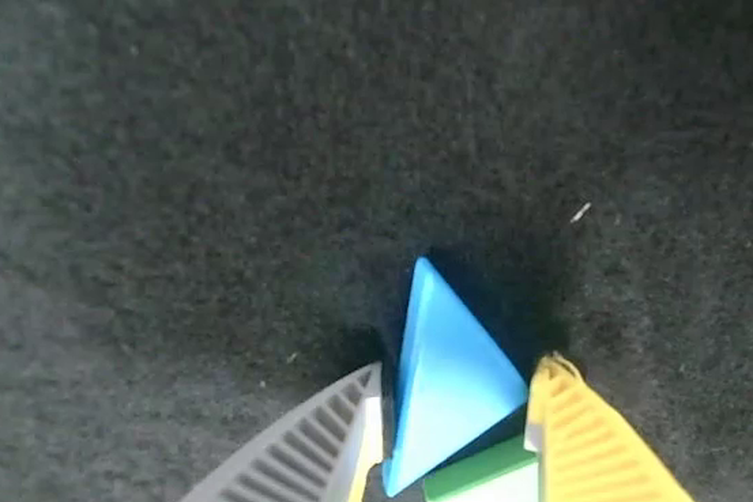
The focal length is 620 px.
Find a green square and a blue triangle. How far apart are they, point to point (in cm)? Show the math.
Green square: pixel (482, 498), depth ~ 11.8 cm
Blue triangle: pixel (458, 385), depth ~ 11.0 cm
Offset in the image plane ~ 2.3 cm
Depth offset = 11.8 - 11.0 = 0.8 cm
Total distance = sqrt(offset in the image plane**2 + depth offset**2) = sqrt(2.3**2 + 0.8**2) = 2.4 cm
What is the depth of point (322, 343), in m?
0.111
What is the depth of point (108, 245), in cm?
9.9
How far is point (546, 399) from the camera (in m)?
0.107
